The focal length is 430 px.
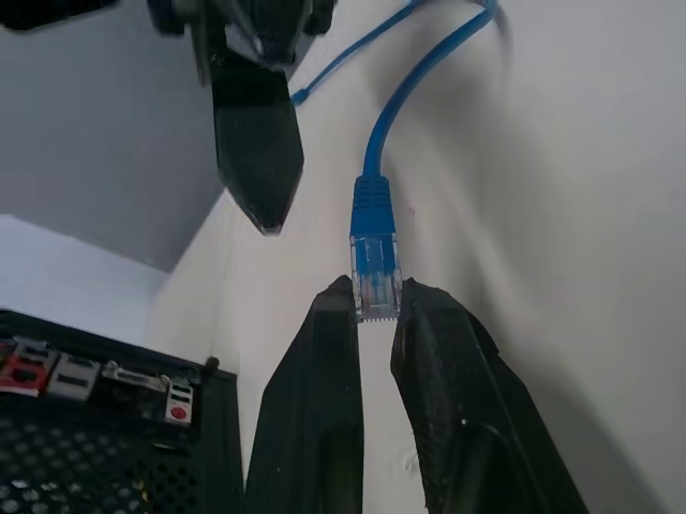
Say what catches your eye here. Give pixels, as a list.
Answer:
- thin blue ethernet cable (376, 144)

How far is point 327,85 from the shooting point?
0.364 m

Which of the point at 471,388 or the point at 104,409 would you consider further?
the point at 104,409

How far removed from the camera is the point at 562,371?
106 millimetres

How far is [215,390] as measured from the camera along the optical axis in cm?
28.2

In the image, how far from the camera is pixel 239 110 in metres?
0.134

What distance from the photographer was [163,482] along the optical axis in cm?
20.8

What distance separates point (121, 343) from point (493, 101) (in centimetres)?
25.3

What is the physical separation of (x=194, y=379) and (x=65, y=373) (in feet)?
0.248

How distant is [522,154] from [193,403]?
0.758 feet

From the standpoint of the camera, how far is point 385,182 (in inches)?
4.37

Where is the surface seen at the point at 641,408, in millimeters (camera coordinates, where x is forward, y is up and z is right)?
(89, -31, 63)

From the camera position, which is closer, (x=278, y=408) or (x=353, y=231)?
(x=278, y=408)

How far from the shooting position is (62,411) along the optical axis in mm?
211

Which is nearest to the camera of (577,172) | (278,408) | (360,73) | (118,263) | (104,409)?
(278,408)

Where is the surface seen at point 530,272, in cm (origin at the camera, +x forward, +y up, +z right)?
(12.5, -0.3, 5.5)

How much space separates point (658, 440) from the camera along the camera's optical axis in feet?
0.276
